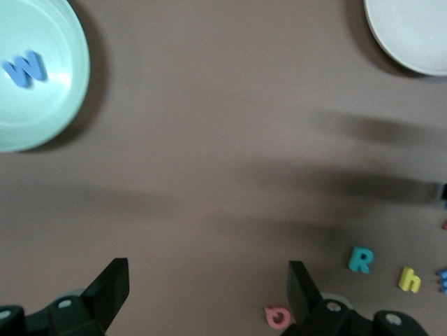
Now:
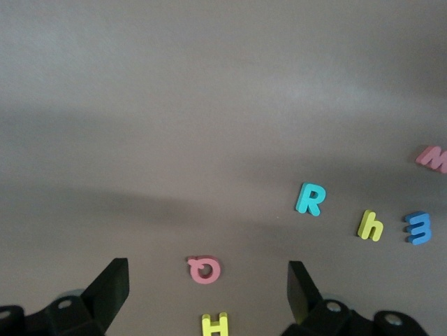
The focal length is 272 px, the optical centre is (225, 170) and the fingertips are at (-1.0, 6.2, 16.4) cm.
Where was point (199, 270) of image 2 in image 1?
[273, 317]
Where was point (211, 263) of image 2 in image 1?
[284, 312]
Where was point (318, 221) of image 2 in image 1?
[367, 277]
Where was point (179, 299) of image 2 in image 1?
out of view
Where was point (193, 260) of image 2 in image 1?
[269, 308]
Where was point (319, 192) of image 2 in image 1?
[368, 254]
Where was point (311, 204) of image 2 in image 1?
[361, 263]
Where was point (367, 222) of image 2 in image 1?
[407, 276]
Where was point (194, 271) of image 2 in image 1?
[269, 318]
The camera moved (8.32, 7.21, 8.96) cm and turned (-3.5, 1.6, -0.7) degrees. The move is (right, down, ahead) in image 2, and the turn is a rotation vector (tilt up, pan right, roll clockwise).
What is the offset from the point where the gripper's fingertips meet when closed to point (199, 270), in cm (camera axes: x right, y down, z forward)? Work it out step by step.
Same point in image 1: (273, 317)
Lens distortion: small
Corrected for the turn = (273, 317) rotated by (3.5, -1.6, 0.7) degrees = (262, 296)
Disparity in x = 262 − 199 = 63 px
Pixels from centre = 262 − 225 = 37 px
Depth = (focal length × move right − pixels from centre × move ahead) ÷ disparity = (272 × 8.32 − 37 × 8.96) ÷ 63 = (2263.04 − 331.52) ÷ 63 = 1931.52 ÷ 63 = 30.7 cm
Right of the camera = (x − centre x) × depth ÷ focal length = (199 − 225) × 30.7 ÷ 272 = -2.9 cm
Down from the camera = (y − centre y) × depth ÷ focal length = (270 − 170) × 30.7 ÷ 272 = 11.3 cm
From the fingertips = (right, down, depth) − fingertips = (-2.9, 11.3, 30.7) − (-1.0, 6.2, 16.4) = (-1.9, 5.1, 14.3) cm
Would the fingertips close on that exact spot? no
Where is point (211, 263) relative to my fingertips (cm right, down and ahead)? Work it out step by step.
Same point in image 1: (284, 312)
Lens distortion: small
Corrected for the turn = (284, 312) rotated by (3.5, -1.6, 0.7) degrees = (273, 291)
Disparity in x = 273 − 211 = 62 px
Pixels from centre = 273 − 225 = 48 px
Depth = (focal length × move right − pixels from centre × move ahead) ÷ disparity = (272 × 8.32 − 48 × 8.96) ÷ 62 = (2263.04 − 430.08) ÷ 62 = 1832.96 ÷ 62 = 29.6 cm
Right of the camera = (x − centre x) × depth ÷ focal length = (211 − 225) × 29.6 ÷ 272 = -1.5 cm
Down from the camera = (y − centre y) × depth ÷ focal length = (263 − 170) × 29.6 ÷ 272 = 10.1 cm
From the fingertips = (right, down, depth) − fingertips = (-1.5, 10.1, 29.6) − (-1.0, 6.2, 16.4) = (-0.5, 3.9, 13.2) cm
Would the fingertips close on that exact spot? no
